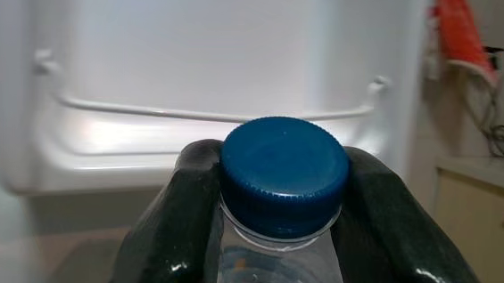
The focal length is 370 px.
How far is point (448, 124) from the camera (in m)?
0.955
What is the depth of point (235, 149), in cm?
8.0
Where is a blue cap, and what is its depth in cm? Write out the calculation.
Position in the image: (284, 165)
Endpoints: (221, 177), (346, 177)
Span in the image = 346 - 221 = 125 px
True span ≈ 2.6 cm
Distance from the camera = focal length · true span / span in the image = 370 · 2.6 / 125 = 7.7 cm
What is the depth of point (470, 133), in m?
0.995
